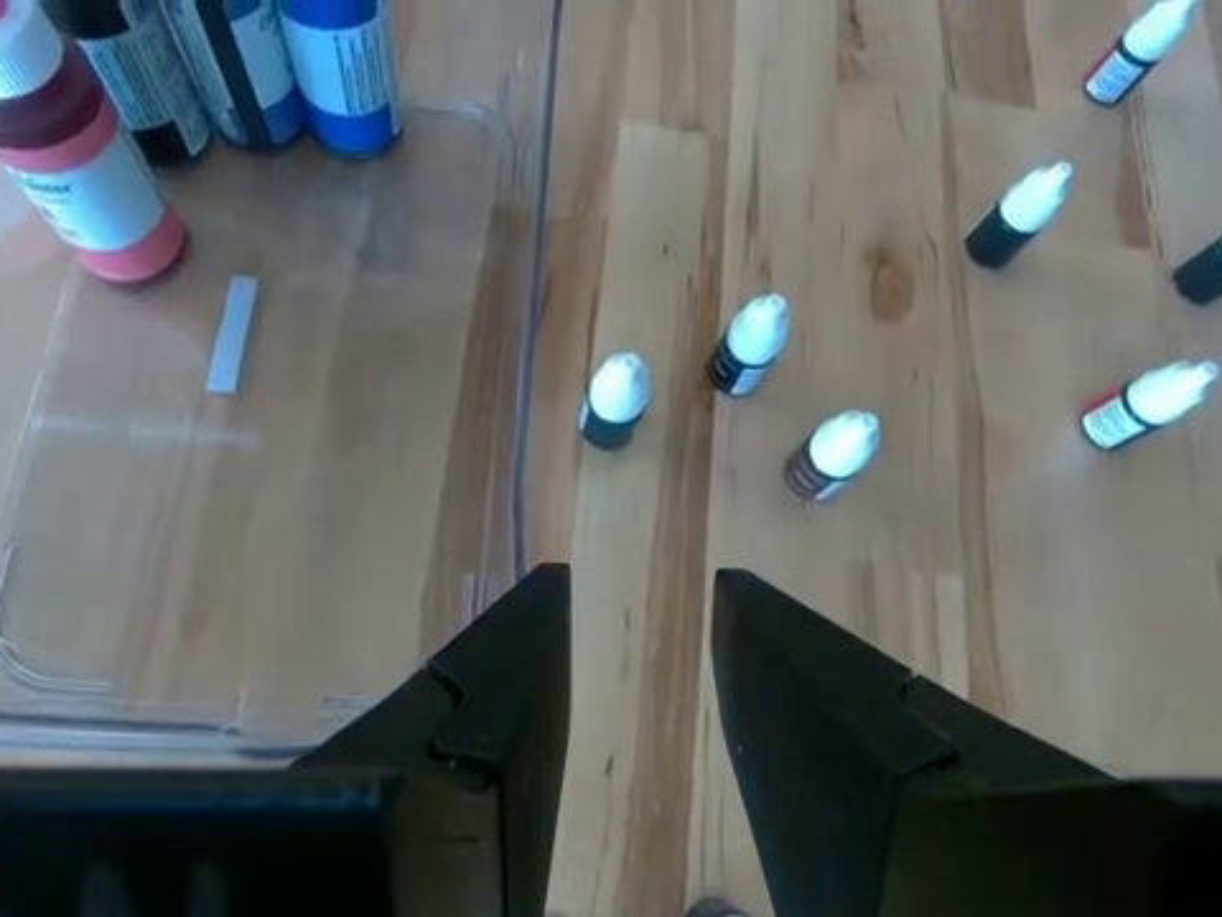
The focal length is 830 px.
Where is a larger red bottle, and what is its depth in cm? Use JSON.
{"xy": [29, 98], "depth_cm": 21.0}
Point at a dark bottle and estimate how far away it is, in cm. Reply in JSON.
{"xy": [113, 36], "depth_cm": 25.3}
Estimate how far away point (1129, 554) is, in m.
0.286
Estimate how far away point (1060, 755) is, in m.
0.062
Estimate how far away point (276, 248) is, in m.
0.293
